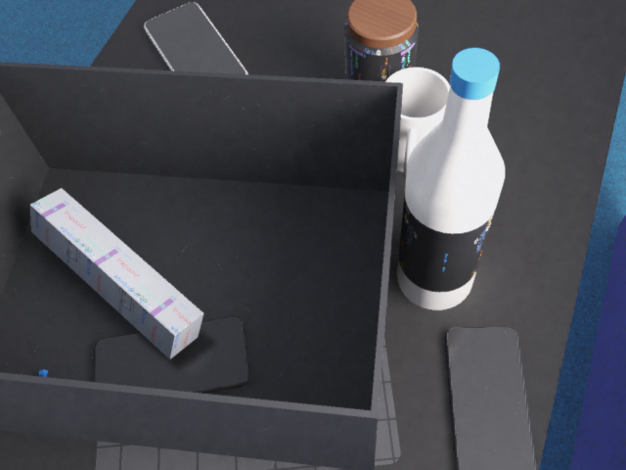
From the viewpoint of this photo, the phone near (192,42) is 89.4 cm away.
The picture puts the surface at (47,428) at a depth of 63.4 cm.
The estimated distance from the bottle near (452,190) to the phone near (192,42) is 49.0 cm.
